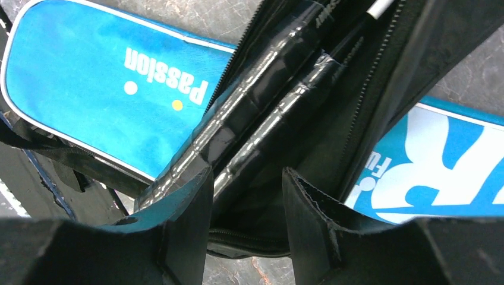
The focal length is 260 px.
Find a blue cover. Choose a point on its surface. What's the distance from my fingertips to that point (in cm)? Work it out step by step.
Where the fingertips would meet: pixel (247, 172), depth ≈ 15.0 cm
Blue cover: pixel (110, 76), depth ≈ 19.6 cm
Forward = object depth − fingertip depth = 19.6 − 15.0 = 4.6 cm
Right of the fingertips ≈ -10.6 cm
Down from the fingertips ≈ -6.8 cm
Straight-line distance = √(forward² + right² + down²) = √(4.6² + (-10.6)² + (-6.8)²) = 13.4 cm
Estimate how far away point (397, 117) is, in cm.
16.3
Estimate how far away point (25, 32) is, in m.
0.189
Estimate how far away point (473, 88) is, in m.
0.193
